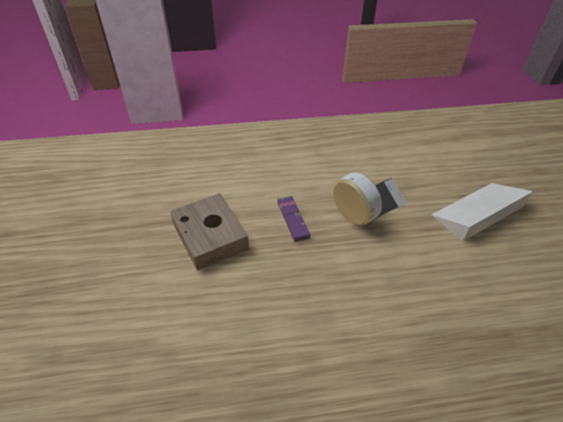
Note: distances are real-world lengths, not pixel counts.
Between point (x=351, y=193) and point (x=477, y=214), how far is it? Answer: Roughly 0.22 m
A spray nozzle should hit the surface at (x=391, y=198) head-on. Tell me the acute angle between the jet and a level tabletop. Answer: Roughly 63 deg
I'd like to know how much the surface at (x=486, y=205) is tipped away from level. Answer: Roughly 28 deg
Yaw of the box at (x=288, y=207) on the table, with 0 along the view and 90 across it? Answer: Roughly 18 deg
